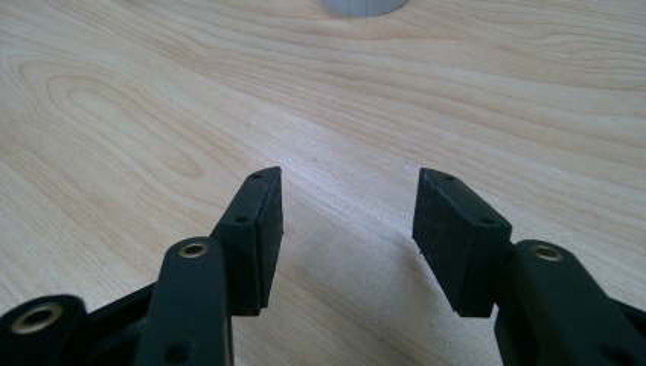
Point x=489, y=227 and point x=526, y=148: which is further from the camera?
Point x=526, y=148.
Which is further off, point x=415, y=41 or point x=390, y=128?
Point x=415, y=41.
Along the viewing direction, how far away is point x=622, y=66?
15.1 cm.
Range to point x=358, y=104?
15.3 cm.
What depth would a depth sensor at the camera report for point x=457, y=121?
14.3 cm.
